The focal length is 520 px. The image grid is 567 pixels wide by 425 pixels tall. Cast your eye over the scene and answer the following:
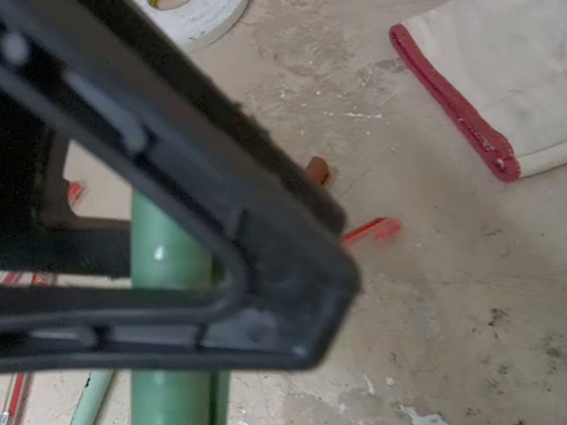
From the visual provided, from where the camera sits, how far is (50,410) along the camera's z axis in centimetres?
25.8

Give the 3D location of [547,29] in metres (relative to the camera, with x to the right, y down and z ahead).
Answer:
(0.146, -0.094, 0.371)

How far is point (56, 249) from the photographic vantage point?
106 mm

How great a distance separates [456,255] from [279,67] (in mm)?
172

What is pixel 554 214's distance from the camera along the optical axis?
1.023 ft

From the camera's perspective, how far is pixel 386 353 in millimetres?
272

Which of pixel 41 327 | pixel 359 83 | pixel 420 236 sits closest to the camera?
pixel 41 327

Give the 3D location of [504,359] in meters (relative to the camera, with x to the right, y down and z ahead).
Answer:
(0.098, 0.066, 0.269)

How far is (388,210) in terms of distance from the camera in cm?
31.9

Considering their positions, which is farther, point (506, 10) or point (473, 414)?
point (506, 10)

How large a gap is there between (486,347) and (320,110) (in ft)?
0.552

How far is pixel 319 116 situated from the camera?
36.2 cm

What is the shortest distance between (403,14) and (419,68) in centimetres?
6.0

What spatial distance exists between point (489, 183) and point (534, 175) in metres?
0.020

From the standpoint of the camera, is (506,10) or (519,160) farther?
(506,10)

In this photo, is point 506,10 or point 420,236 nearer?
point 420,236

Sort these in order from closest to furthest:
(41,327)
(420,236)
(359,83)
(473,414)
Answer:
1. (41,327)
2. (473,414)
3. (420,236)
4. (359,83)

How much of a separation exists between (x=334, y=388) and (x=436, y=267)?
0.267 feet

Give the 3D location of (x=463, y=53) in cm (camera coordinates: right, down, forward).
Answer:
(10.1, -8.5, 36.8)

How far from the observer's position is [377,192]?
326 millimetres

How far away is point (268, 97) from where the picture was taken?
375mm

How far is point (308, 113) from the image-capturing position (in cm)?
36.4

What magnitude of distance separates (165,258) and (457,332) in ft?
0.761
